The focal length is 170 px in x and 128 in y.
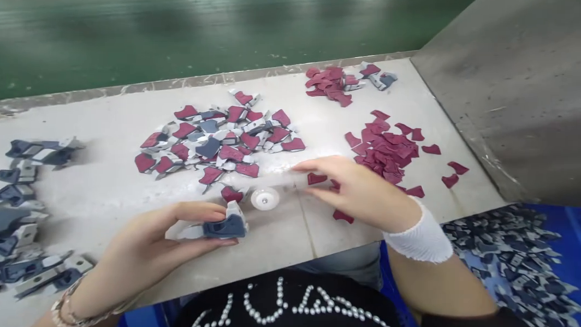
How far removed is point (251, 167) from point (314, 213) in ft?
0.444

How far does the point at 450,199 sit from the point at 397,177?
110mm

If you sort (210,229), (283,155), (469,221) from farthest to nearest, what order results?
(469,221)
(283,155)
(210,229)

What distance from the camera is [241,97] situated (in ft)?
0.907

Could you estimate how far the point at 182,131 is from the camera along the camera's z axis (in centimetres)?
25.8

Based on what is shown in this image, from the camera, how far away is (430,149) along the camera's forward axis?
0.317 metres

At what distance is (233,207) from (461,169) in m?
0.395

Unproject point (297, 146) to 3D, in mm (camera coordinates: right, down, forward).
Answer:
(11, -37, 275)

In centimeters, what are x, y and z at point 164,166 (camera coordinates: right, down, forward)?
(-18.0, 0.5, 23.7)

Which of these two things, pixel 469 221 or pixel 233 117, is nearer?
pixel 233 117

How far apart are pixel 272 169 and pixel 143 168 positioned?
0.188m

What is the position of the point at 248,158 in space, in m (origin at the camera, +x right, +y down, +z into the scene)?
(-0.063, -0.011, 0.252)

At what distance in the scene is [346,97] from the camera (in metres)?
0.315

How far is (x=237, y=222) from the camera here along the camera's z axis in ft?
0.561

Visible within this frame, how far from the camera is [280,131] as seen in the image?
0.276 m

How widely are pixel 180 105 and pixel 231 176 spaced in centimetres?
18.7

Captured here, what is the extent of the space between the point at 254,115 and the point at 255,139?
64 mm

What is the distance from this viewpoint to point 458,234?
518mm

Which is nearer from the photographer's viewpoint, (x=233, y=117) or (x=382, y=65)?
(x=233, y=117)

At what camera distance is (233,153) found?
244mm

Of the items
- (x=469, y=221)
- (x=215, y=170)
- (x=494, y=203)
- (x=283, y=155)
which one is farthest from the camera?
(x=469, y=221)

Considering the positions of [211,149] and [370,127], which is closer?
[211,149]

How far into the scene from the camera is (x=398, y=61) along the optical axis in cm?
34.6
